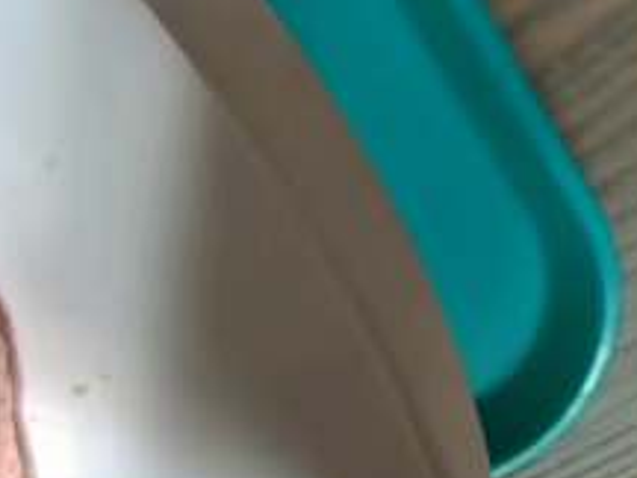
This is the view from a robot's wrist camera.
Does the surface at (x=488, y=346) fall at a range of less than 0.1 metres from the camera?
no
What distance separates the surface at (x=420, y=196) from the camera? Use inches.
Looks like 8.5 inches.
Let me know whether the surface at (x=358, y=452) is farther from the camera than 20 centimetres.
no
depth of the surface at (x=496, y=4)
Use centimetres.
20.2 centimetres.
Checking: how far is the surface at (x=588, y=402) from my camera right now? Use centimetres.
Roughly 21.2 centimetres.
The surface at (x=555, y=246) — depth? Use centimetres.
Depth: 21.0 centimetres.
